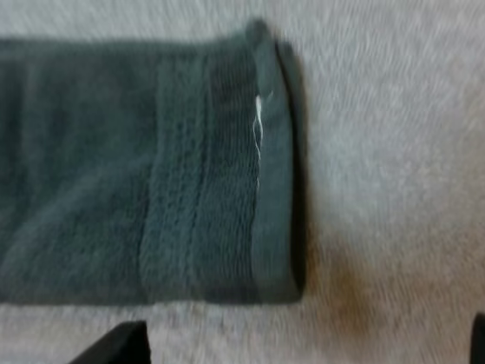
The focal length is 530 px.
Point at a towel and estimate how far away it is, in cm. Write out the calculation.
Position in the image: (150, 156)
Edges: (149, 42), (151, 302)
Size in pixels = √((151 − 149)² + (302 − 42)²) = 260 px
Real size ≈ 13.8 cm
Depth = focal length × real size ÷ size in pixels = 530 × 13.8 ÷ 260 = 28.1 cm
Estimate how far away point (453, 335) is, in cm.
24.5
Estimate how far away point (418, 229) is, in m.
0.252
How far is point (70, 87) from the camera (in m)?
0.289
